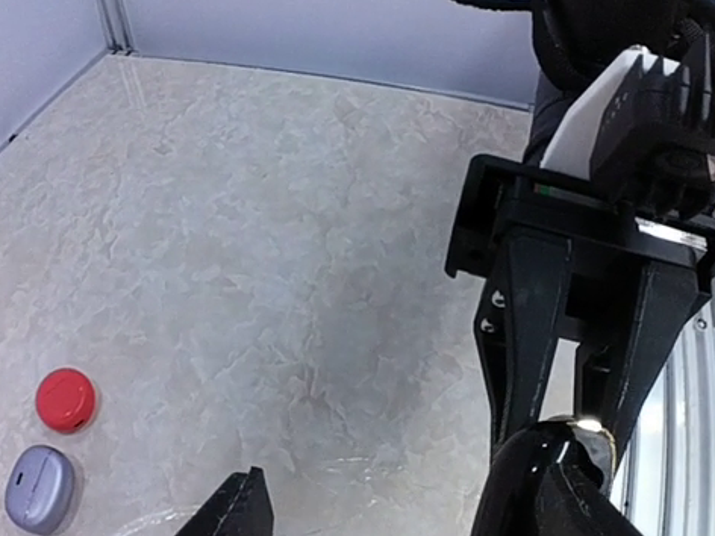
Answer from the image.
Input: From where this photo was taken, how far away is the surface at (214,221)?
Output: 47.5 cm
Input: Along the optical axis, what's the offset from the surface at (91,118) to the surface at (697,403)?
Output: -25.8 cm
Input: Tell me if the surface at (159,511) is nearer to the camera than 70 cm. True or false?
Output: True
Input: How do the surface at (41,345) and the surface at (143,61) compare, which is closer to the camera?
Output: The surface at (41,345)
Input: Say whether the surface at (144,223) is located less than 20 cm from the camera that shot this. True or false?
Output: False
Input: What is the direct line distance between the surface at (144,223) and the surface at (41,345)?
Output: 15.0 cm
